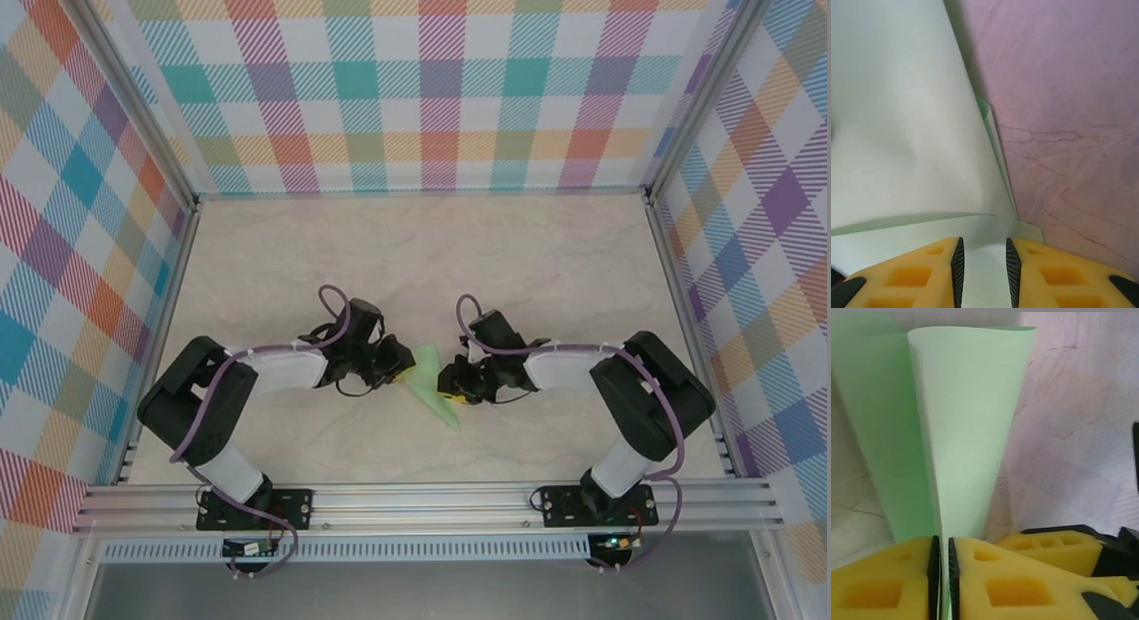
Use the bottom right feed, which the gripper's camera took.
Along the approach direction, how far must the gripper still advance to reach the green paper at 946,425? 1.5 in
